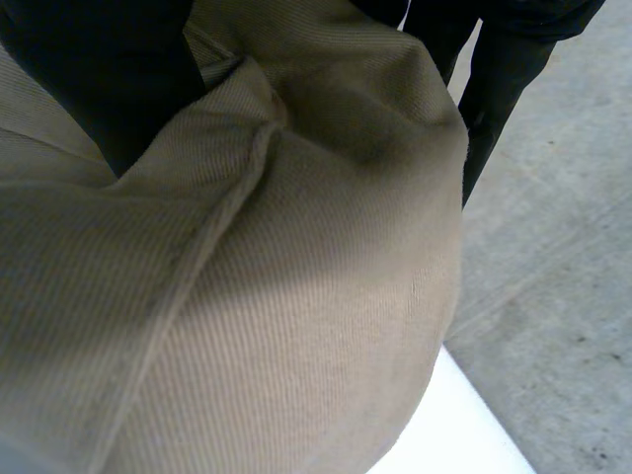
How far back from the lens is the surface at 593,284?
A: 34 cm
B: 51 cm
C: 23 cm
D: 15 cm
B

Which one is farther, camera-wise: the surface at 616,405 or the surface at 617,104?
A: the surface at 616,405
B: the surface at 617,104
B

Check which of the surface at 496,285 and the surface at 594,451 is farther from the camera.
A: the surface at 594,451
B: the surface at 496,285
B

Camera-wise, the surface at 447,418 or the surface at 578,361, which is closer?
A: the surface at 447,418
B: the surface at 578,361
A

